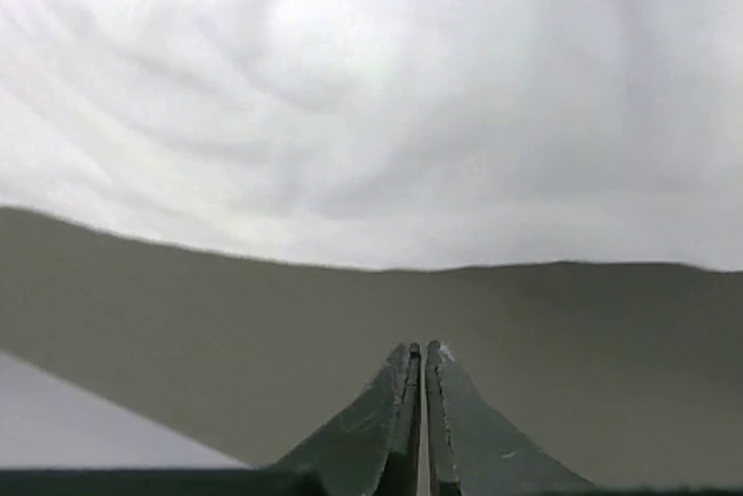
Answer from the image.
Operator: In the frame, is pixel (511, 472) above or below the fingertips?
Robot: below
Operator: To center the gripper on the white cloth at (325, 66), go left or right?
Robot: left
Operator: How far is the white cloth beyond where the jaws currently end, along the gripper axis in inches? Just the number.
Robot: 4.5
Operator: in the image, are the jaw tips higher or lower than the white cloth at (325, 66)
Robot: lower
